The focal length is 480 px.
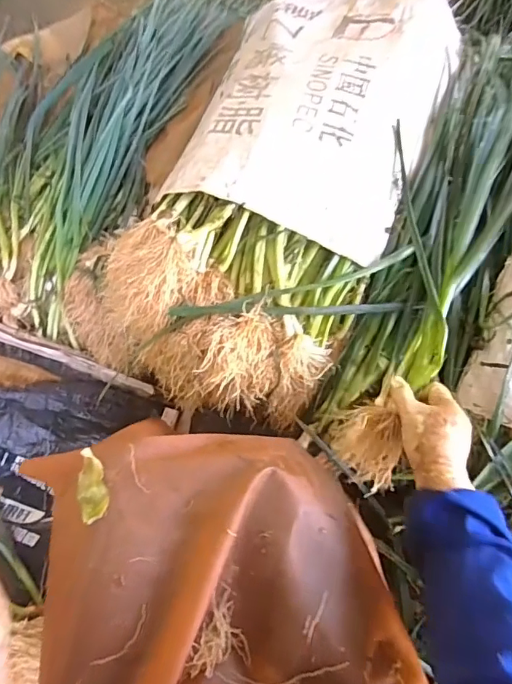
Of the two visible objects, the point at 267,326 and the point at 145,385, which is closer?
the point at 267,326

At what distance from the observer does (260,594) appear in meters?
0.46

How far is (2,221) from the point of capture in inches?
32.86

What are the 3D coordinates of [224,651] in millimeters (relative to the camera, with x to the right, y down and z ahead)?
(-29, 280, 448)

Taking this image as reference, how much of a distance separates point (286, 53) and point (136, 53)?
12.02 inches

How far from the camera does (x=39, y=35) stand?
115.6 cm

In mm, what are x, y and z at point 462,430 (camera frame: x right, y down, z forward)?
(221, 94, 521)

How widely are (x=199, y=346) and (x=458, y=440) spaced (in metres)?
0.31

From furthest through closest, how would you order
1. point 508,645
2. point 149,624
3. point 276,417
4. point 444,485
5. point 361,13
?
point 361,13, point 276,417, point 444,485, point 149,624, point 508,645

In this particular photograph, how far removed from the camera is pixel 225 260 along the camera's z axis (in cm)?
64.1

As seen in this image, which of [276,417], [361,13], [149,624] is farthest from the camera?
[361,13]

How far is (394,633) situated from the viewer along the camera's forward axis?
48.3 centimetres

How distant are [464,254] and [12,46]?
1.18 metres

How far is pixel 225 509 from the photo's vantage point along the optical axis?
0.46 m

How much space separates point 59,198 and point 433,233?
0.59m

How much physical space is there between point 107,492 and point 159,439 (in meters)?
0.07

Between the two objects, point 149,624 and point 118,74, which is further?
point 118,74

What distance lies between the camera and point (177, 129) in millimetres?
838

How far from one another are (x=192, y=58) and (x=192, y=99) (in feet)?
0.34

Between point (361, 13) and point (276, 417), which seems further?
point (361, 13)

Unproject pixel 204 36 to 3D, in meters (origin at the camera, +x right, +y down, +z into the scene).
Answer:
(-0.101, -0.605, 0.930)

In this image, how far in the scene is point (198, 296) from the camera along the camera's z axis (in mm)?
631

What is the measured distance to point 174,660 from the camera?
0.41 m
